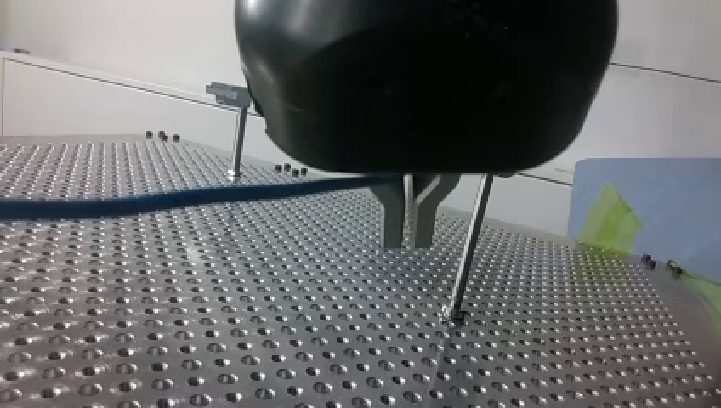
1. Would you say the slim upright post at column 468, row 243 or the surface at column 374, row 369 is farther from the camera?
the slim upright post at column 468, row 243
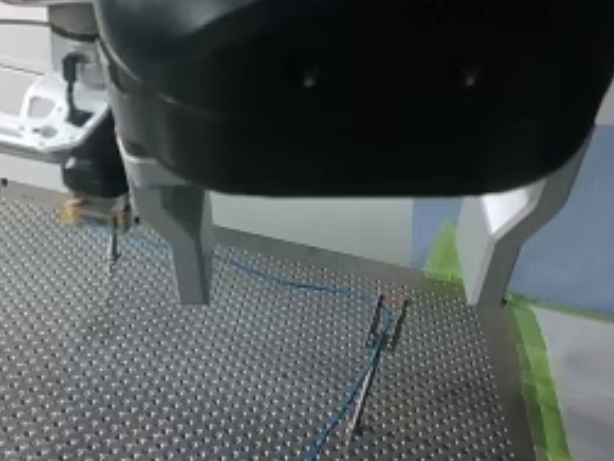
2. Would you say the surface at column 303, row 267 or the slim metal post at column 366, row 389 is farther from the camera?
the surface at column 303, row 267
